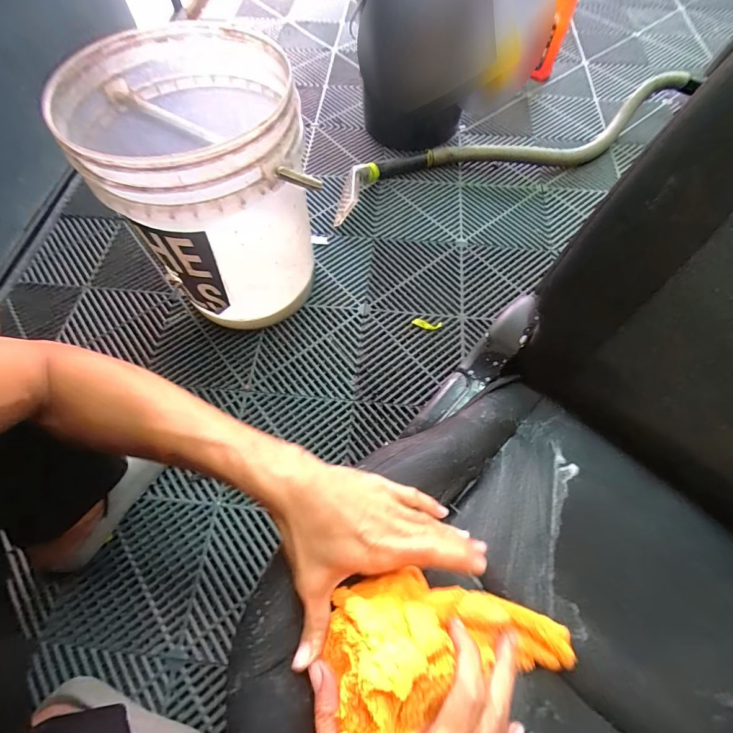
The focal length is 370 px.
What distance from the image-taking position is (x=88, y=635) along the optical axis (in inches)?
20.36

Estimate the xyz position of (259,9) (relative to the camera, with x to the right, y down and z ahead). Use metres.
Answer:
(-0.398, -1.329, 1.368)

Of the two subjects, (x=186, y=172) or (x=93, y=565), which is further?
(x=93, y=565)

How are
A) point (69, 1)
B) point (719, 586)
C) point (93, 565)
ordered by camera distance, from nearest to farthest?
point (719, 586) → point (93, 565) → point (69, 1)

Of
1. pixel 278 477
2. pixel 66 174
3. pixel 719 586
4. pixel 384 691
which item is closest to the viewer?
pixel 384 691

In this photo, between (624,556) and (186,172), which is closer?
(624,556)

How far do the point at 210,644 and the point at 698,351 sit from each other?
70.6cm

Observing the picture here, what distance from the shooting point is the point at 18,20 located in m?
0.736

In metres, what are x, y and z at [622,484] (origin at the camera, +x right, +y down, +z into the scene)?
(0.287, 0.132, 0.412)

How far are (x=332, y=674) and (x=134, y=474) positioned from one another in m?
0.436

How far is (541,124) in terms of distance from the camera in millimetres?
1031

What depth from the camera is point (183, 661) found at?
499mm

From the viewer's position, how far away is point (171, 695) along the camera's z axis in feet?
1.588

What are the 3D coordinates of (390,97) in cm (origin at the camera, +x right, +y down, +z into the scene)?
(6.2, -68.0, 93.0)

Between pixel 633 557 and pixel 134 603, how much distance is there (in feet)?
2.117

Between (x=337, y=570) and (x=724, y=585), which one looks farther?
(x=724, y=585)

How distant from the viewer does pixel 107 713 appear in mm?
413

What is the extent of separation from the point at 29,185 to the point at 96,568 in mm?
938

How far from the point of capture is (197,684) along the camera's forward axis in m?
0.491

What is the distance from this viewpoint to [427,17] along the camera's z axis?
0.659m

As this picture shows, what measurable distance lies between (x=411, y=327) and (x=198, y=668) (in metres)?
0.630

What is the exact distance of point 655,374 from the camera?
1.342 feet

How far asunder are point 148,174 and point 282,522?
0.395 m
